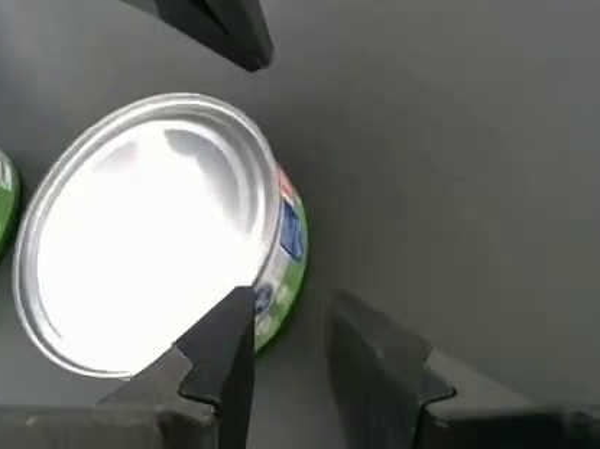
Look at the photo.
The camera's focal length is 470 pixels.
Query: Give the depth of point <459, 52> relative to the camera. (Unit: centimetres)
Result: 15.9 centimetres.
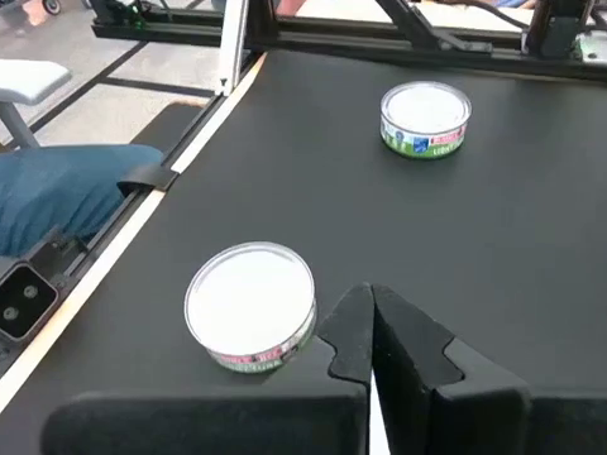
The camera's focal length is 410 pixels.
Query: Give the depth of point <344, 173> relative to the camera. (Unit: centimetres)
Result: 38.7 centimetres.
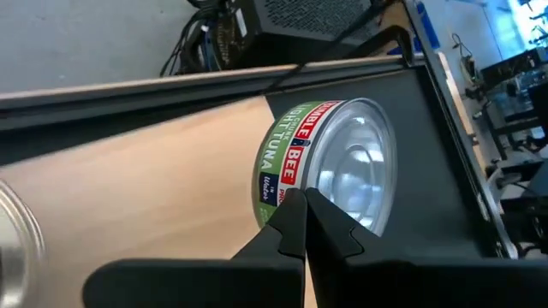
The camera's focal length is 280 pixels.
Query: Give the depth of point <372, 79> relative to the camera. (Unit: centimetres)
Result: 44.5 centimetres.
